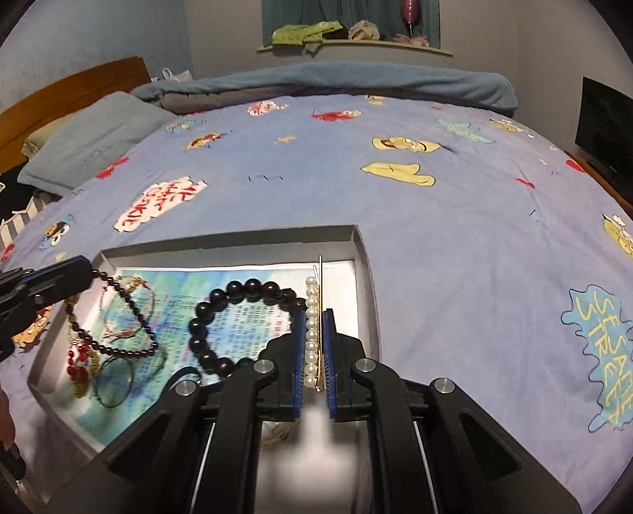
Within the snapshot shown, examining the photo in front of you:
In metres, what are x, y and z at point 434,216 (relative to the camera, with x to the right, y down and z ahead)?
(0.121, -0.041, 0.237)

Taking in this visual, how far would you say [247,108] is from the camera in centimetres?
76.0

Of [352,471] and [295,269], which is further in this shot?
[295,269]

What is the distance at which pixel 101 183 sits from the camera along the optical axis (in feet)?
1.449

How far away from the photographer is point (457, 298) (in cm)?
16.4

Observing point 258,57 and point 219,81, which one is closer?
point 219,81

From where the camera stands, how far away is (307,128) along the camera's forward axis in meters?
0.512

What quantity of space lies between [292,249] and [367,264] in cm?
6.8

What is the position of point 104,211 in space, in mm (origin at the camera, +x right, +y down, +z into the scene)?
(-403, -86, 345)

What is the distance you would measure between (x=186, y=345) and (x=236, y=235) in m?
0.095

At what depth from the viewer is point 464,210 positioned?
241mm

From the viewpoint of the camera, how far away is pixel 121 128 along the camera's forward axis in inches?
26.01

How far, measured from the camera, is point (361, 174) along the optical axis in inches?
12.48

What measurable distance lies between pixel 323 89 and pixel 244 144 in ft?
1.990

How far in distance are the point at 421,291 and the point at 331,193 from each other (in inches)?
6.34

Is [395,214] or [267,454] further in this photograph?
[395,214]

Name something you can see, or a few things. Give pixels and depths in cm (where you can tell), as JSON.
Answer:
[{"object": "small-bead bracelet", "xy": [126, 316]}, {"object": "box", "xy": [357, 242], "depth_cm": 17.6}, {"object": "large dark bracelet", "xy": [233, 316]}]

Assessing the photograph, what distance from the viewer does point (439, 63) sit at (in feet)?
4.632
